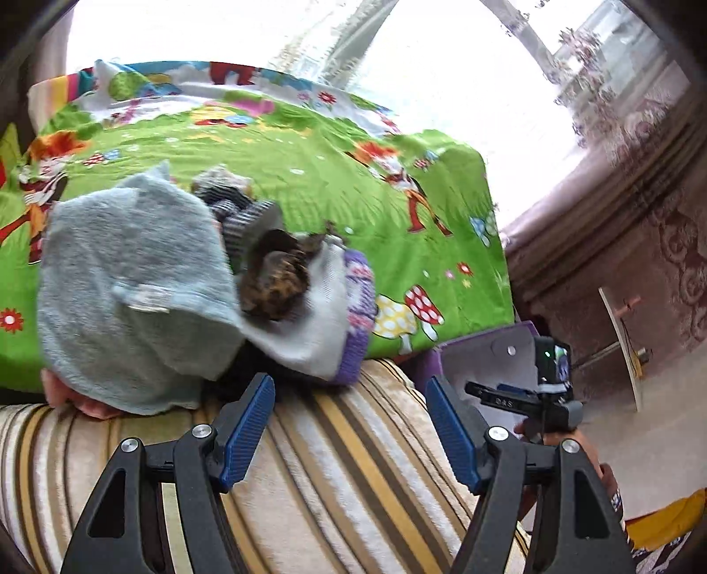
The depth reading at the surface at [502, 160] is 80.9 cm.
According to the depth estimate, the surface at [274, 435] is 14.7 cm from the camera.
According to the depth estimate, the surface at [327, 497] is 12.3 cm from the camera.
